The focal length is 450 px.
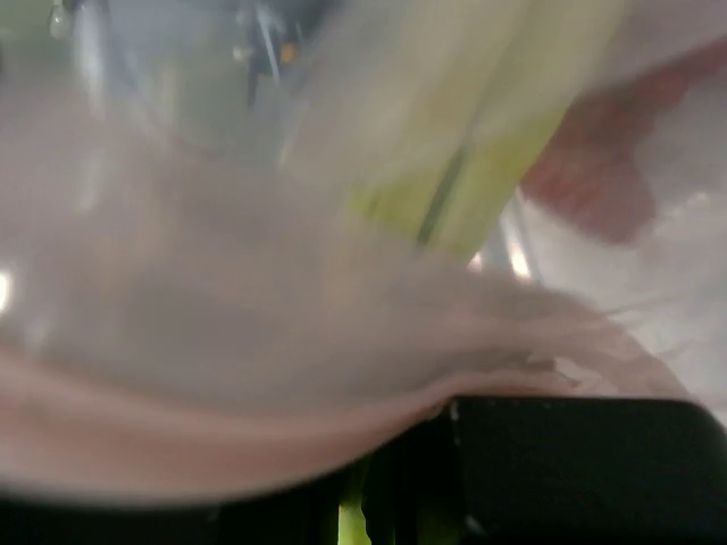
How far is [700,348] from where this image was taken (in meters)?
0.171

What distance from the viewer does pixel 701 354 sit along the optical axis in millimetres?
171
